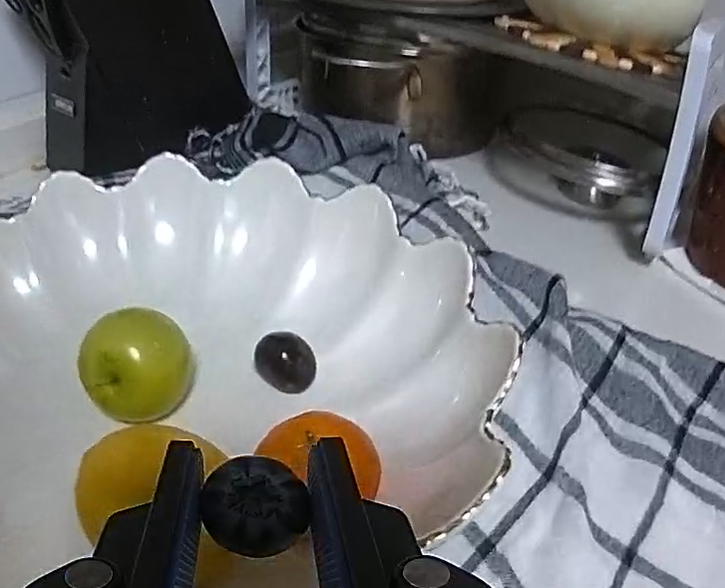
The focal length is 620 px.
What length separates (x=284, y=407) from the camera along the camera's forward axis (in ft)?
0.904

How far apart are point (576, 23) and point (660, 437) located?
29.2cm

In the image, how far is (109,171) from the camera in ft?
1.434

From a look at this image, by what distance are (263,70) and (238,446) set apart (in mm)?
419

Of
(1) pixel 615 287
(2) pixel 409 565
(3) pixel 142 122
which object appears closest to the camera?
(2) pixel 409 565

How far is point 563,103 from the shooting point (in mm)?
555

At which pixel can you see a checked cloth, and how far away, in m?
(694, 458), 0.264 m

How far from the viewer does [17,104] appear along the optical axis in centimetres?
45.9

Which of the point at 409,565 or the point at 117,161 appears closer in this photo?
the point at 409,565

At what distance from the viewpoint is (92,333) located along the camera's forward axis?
238mm

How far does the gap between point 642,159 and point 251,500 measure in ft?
1.464

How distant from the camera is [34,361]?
0.908 feet

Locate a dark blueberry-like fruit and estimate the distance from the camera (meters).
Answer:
(255, 505), 0.107 meters

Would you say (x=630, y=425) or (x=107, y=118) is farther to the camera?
(x=107, y=118)

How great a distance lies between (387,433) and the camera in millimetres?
254

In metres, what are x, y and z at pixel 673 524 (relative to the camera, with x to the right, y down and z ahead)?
(0.142, 0.100, 0.236)

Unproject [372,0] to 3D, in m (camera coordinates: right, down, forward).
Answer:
(0.015, -0.238, 0.463)

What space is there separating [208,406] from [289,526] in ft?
0.569

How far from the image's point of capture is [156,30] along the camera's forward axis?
0.407m
